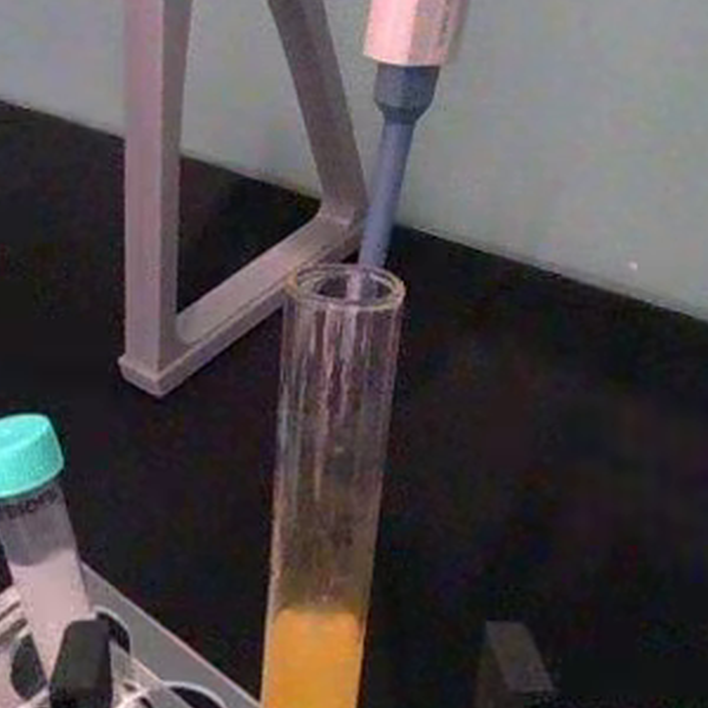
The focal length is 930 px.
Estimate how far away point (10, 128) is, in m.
0.654
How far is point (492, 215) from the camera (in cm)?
46.3
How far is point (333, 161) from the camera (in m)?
0.459
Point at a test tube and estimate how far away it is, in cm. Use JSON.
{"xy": [341, 307], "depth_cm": 13.7}
